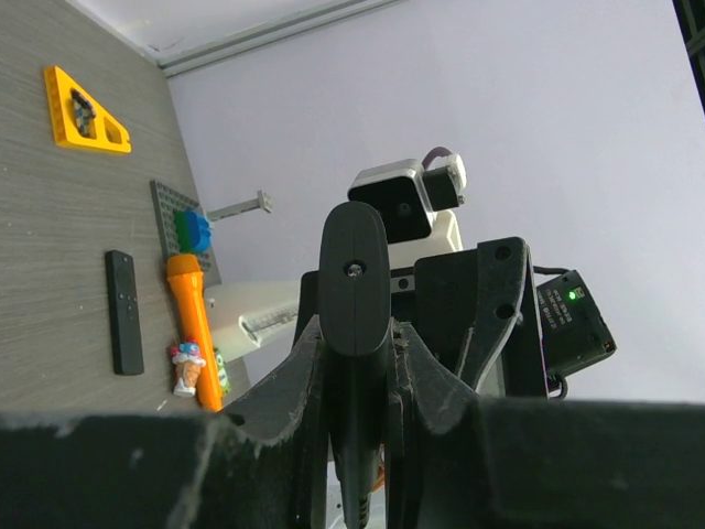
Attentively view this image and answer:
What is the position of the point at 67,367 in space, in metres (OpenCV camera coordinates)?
(-0.280, 0.101, 0.478)

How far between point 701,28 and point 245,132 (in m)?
2.592

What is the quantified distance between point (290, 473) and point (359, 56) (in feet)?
3.076

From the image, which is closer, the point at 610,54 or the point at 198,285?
the point at 198,285

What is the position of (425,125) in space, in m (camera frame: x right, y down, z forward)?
(0.137, -0.259, 0.877)

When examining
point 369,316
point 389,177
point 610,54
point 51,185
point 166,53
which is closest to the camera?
point 369,316

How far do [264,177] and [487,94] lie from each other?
44.4 centimetres

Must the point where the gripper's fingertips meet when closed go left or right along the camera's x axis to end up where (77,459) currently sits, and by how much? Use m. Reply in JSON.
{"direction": "left", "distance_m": 0.022}

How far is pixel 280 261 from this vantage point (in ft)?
3.012

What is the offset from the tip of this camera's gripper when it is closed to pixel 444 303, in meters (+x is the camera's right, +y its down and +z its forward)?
(0.043, 0.001, 0.091)

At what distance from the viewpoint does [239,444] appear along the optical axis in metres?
0.040

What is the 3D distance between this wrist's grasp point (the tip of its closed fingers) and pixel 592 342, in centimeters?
18.8

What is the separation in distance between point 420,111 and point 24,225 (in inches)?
25.57

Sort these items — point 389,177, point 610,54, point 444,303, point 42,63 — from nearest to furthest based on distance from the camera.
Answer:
point 444,303 → point 389,177 → point 42,63 → point 610,54

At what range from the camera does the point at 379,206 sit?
0.271m

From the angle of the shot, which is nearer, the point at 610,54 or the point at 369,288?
the point at 369,288

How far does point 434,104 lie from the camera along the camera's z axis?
34.44 inches

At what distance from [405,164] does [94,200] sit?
0.475 meters

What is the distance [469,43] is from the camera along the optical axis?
86.4cm

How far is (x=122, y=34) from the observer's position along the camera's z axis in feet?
2.632

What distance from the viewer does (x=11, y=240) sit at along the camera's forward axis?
45.6 cm

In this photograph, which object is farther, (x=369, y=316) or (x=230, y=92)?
(x=230, y=92)

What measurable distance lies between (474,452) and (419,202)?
234 mm

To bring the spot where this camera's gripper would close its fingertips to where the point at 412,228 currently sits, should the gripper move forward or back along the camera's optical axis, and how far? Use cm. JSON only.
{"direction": "forward", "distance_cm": 12.5}

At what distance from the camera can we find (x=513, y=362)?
21.4cm

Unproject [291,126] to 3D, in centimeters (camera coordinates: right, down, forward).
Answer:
(-11.5, -26.3, 91.0)

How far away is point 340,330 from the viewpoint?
92 mm
